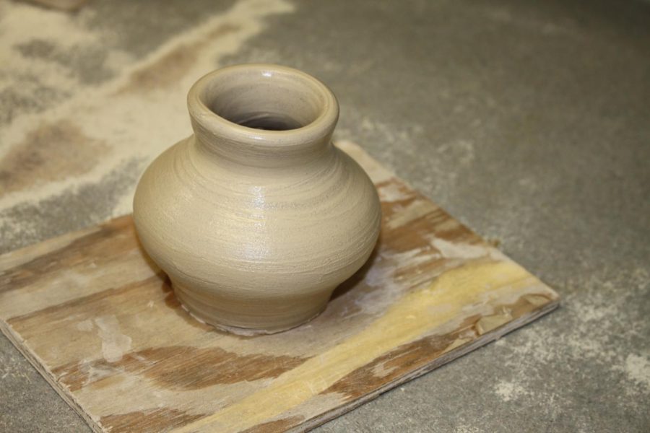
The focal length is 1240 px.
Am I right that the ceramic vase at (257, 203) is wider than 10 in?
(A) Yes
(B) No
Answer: B
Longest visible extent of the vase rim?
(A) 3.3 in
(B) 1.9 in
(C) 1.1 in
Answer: A
